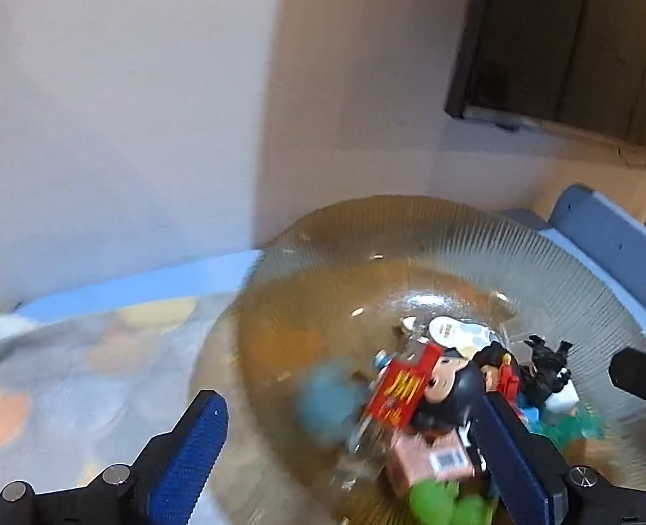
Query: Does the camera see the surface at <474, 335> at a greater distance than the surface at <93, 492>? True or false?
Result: true
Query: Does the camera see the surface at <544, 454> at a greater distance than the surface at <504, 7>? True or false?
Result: false
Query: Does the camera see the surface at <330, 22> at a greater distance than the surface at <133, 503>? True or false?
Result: true
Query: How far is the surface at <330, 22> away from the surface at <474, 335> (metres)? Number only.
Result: 0.25
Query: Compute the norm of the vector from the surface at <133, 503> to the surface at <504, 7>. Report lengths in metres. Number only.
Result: 0.29
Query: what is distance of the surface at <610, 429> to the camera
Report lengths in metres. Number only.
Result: 0.19
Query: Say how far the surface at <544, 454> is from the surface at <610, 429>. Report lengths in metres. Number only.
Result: 0.20
